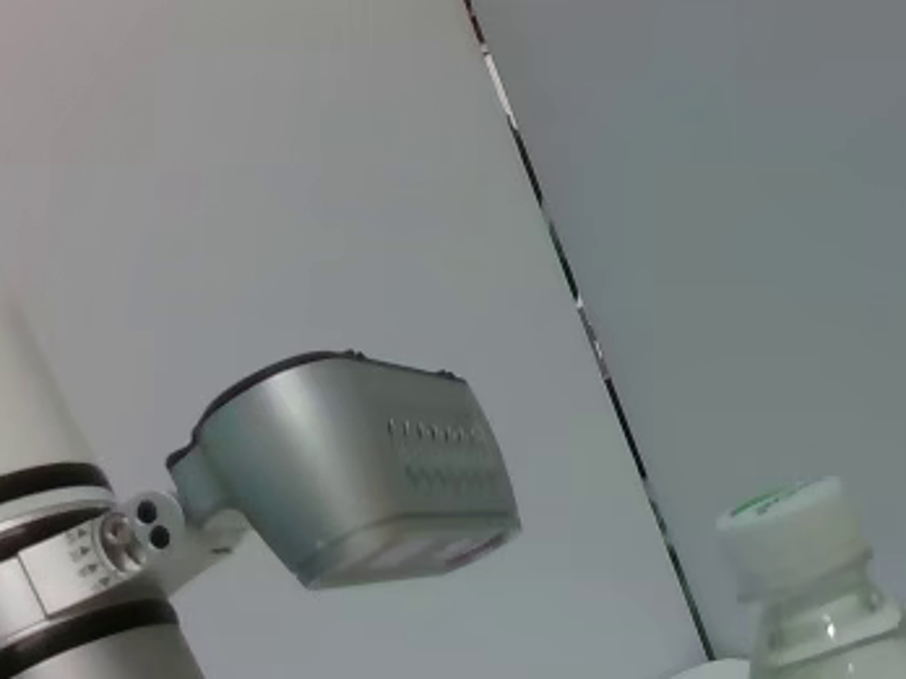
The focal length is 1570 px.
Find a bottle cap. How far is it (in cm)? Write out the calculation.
Pixel: (795, 534)
Edge pixels: (729, 559), (851, 514)
Size in the image = sqrt((851 - 729)^2 + (559 - 514)^2) = 130 px
Real size: about 2.9 cm
Depth = focal length * real size / size in the image = 1570 * 2.9 / 130 = 35.0 cm
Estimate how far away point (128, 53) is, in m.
0.827
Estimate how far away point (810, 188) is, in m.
0.719
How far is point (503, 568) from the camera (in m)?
0.909
